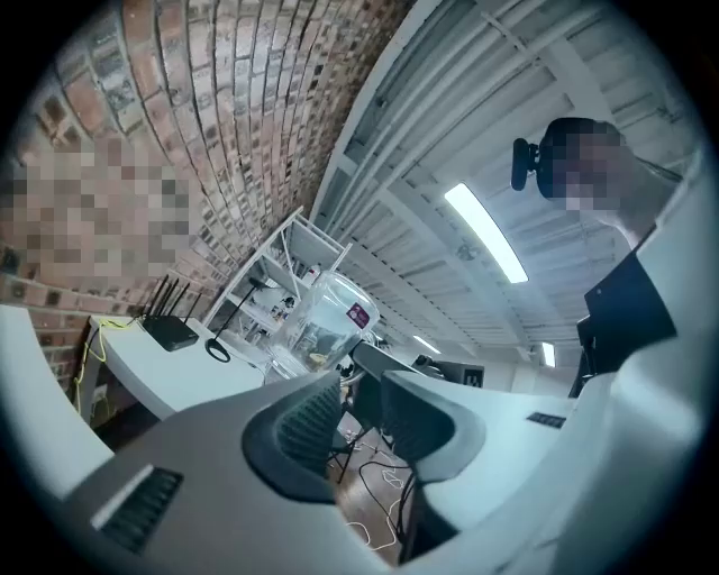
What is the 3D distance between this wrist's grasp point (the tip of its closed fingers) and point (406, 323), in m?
5.495

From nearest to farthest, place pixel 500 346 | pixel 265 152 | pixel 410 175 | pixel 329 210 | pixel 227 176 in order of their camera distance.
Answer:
pixel 227 176 → pixel 265 152 → pixel 410 175 → pixel 329 210 → pixel 500 346

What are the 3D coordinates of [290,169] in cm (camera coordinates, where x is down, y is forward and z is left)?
(-73.7, 93.9, 43.0)

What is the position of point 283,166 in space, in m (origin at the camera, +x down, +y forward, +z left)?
(-0.694, 0.854, 0.437)

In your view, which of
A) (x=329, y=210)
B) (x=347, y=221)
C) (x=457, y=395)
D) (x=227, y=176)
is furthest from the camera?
(x=329, y=210)

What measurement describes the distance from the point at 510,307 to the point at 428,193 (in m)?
2.591

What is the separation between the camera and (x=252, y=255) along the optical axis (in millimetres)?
1339

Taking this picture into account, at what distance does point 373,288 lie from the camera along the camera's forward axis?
4.843 metres

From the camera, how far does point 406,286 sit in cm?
375.2

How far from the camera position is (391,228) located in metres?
2.648

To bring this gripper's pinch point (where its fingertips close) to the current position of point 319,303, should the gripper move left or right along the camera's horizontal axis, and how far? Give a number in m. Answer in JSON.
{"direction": "left", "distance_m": 0.043}

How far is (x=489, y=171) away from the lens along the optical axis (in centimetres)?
123.1

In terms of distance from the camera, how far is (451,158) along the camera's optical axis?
1.355 meters

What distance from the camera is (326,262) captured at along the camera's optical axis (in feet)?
6.373

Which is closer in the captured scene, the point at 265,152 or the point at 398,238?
the point at 265,152

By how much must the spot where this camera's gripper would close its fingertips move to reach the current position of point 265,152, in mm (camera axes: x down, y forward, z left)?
(-666, 513, 435)

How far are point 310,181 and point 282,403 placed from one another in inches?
66.59

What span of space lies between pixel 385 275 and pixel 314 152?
2.849 metres

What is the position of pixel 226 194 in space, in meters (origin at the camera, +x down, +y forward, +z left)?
(-0.394, 0.599, 0.583)

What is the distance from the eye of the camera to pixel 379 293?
16.330 feet

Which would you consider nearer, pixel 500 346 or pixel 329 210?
pixel 329 210

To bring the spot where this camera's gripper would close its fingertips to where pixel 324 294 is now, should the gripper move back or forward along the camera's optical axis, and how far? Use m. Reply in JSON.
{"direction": "forward", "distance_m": 0.049}

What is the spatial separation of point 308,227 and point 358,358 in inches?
66.40

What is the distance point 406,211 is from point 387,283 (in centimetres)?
197.9

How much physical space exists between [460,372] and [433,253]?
9.010ft

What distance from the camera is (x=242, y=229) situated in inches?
36.50
